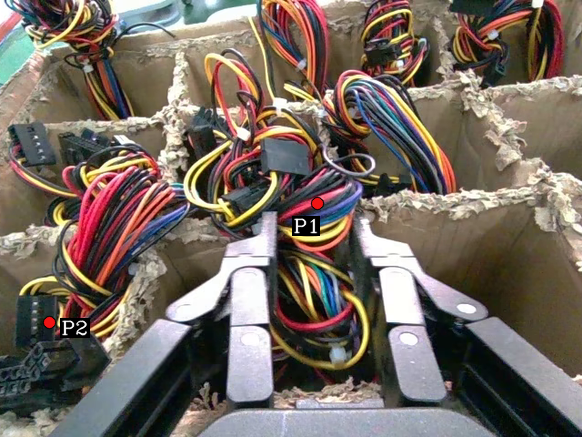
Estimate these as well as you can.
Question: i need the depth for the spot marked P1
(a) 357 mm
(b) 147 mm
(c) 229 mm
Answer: (b) 147 mm

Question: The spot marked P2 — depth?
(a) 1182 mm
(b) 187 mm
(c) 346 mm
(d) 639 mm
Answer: (b) 187 mm

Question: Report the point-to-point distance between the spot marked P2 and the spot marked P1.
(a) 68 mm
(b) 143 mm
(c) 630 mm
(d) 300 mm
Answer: (b) 143 mm

